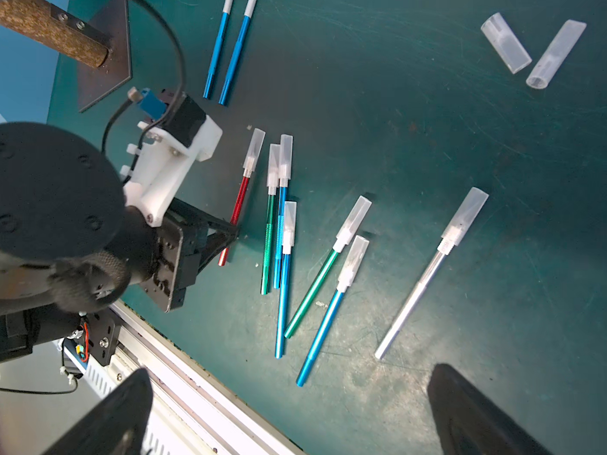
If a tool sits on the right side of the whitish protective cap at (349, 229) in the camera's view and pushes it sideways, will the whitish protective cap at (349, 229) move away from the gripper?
no
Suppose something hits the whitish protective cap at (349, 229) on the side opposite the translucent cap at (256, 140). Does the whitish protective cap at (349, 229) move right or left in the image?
left
